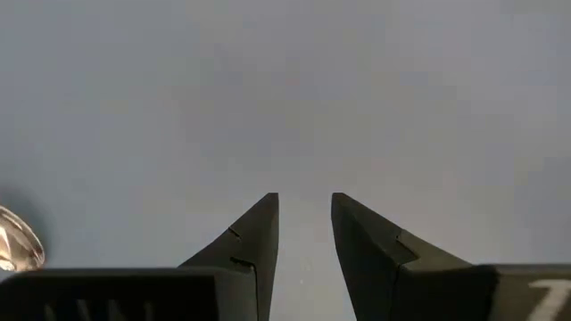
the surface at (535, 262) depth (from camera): 19.1 centimetres.
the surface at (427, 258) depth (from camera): 6.2 centimetres.
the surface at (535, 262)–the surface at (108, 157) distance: 28.5 centimetres.
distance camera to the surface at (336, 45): 16.4 centimetres.
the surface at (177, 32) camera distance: 16.3 centimetres.
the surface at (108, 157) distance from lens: 18.0 centimetres.
